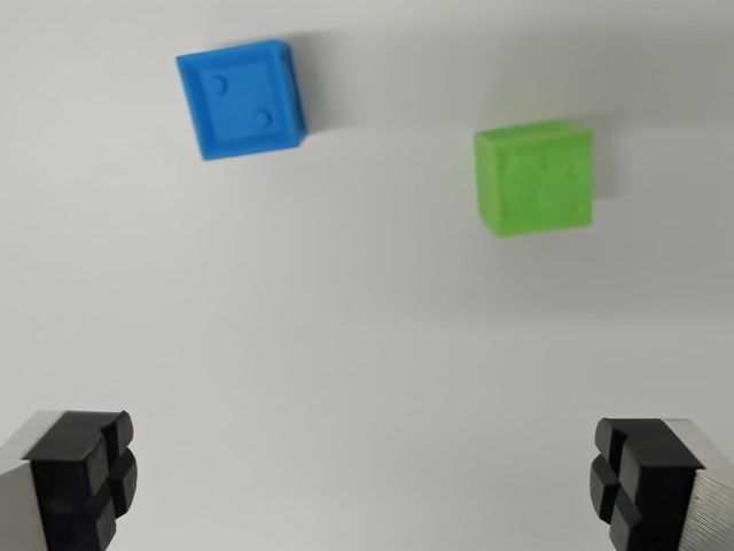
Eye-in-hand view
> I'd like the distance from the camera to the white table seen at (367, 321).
Approx. 0.405 meters.
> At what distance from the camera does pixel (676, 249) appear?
Approx. 0.390 meters.
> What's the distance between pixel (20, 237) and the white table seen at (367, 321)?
Approx. 0.235 meters.
